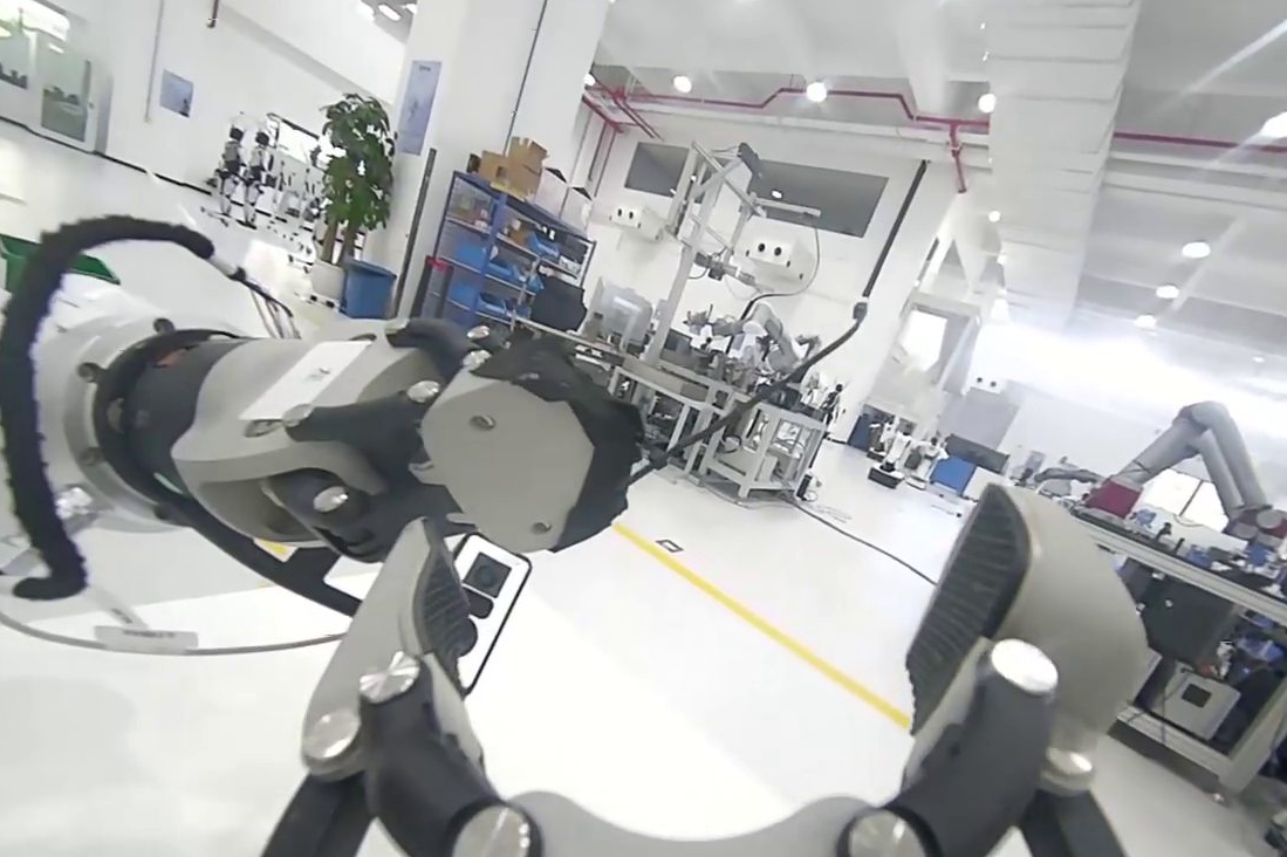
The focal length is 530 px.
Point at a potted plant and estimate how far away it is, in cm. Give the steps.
Position in the image: (360, 169)
Opposite edges: (350, 255), (362, 95)
Span in pixels = sqrt((362 - 350)**2 + (255 - 95)**2) = 160 px
Real span ~ 135.2 cm
Distance = focal length * real span / span in pixels = 530 * 135.2 / 160 = 447.9 cm
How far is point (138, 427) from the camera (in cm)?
16.0
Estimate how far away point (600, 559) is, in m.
2.400
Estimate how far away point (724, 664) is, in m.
1.981
